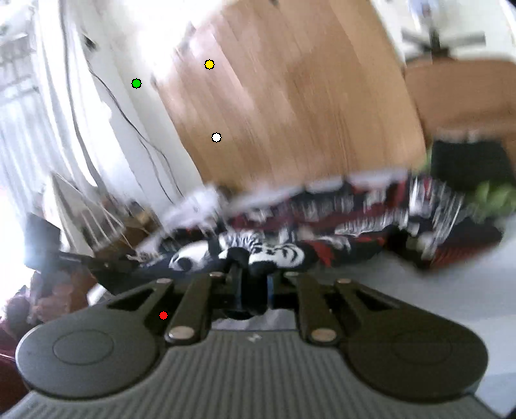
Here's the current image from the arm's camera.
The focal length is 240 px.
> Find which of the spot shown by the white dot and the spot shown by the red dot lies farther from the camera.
the spot shown by the white dot
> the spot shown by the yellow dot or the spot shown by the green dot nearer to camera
the spot shown by the yellow dot
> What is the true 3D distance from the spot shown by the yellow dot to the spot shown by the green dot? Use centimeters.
approximately 45 centimetres
